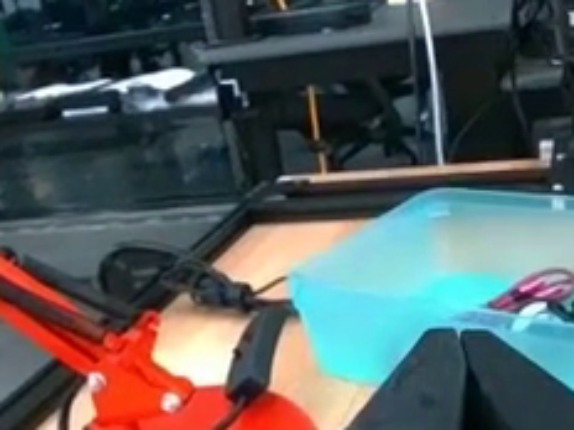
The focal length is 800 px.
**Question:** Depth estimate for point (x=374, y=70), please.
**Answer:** Estimated at 1103 mm.

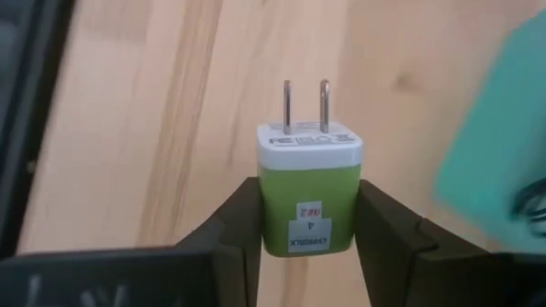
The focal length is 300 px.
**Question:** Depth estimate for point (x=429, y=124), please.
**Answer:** Estimated at 231 mm.

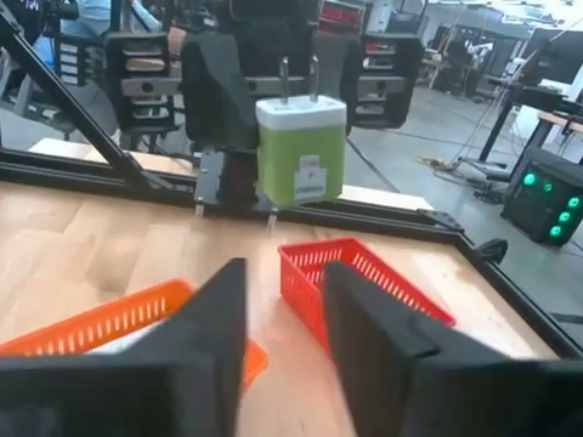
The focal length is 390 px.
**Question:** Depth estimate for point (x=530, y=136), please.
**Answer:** Estimated at 3870 mm.

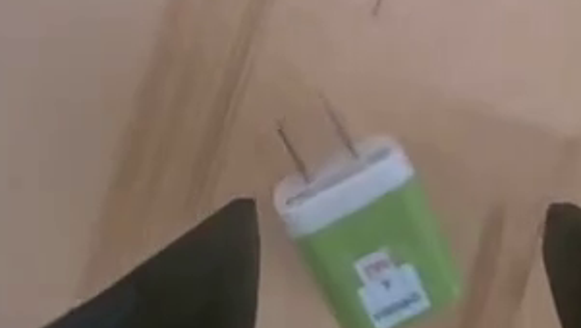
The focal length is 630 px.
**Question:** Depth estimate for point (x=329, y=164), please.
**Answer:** Estimated at 169 mm.

